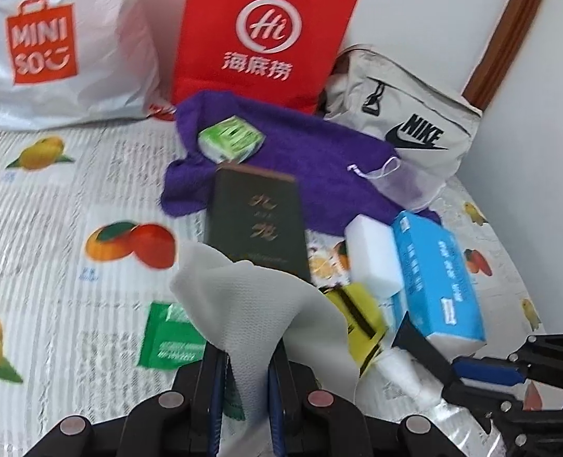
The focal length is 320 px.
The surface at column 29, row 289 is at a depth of 19 centimeters.
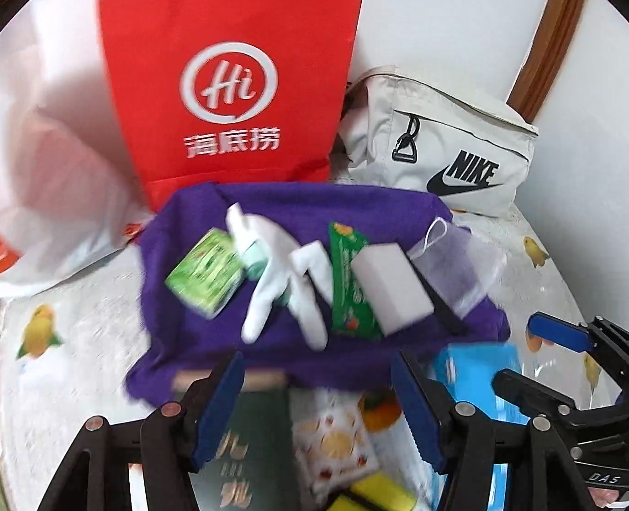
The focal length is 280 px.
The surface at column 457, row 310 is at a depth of 28 centimeters.
